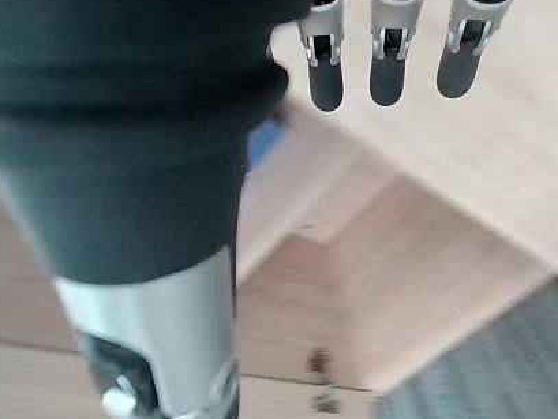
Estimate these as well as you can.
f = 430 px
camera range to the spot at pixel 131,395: 7.6 cm.
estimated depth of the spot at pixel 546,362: 53.1 cm.
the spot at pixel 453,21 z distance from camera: 14.3 cm.
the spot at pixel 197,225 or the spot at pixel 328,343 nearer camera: The spot at pixel 197,225.
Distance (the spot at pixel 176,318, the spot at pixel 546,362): 61.0 cm.
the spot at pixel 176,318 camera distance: 6.9 cm.
